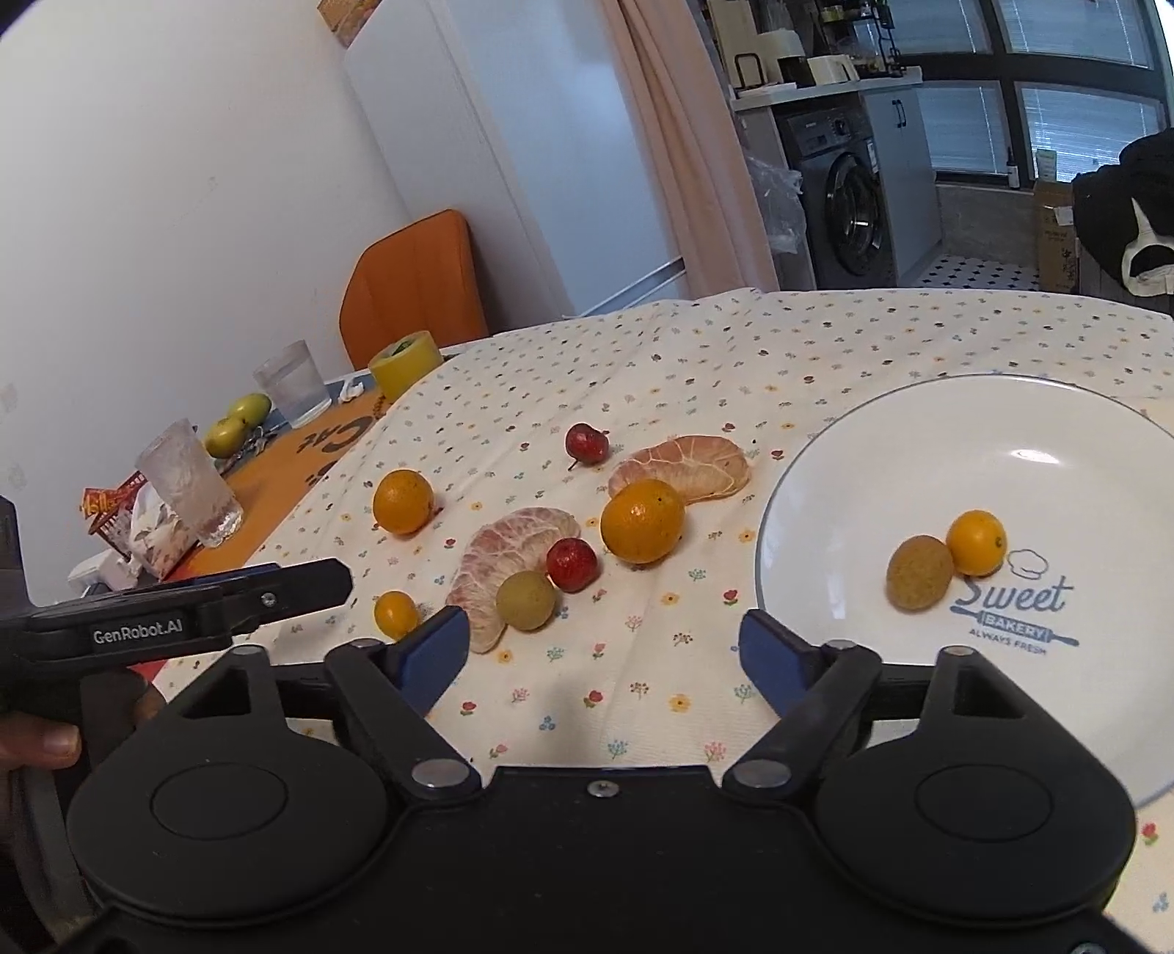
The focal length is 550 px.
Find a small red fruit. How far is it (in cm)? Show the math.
Position in the image: (572, 564)
Edge pixels: (556, 541), (585, 585)
Size in the image = sqrt((585 - 556)^2 + (585 - 541)^2) = 53 px
Physical size: about 2.5 cm
Depth = focal length * physical size / size in the image = 550 * 2.5 / 53 = 25.9 cm
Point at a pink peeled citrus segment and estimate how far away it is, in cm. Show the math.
Position in the image: (698, 465)
Edge pixels: (615, 469), (749, 469)
Size in the image = 749 - 615 = 134 px
Physical size: about 7.0 cm
Depth = focal length * physical size / size in the image = 550 * 7.0 / 134 = 28.7 cm
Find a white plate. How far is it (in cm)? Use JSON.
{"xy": [1073, 472], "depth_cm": 17.6}
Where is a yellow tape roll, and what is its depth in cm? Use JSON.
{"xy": [413, 356], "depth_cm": 54.7}
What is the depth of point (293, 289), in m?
1.124
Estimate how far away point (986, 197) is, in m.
1.754
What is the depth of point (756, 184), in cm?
121.5
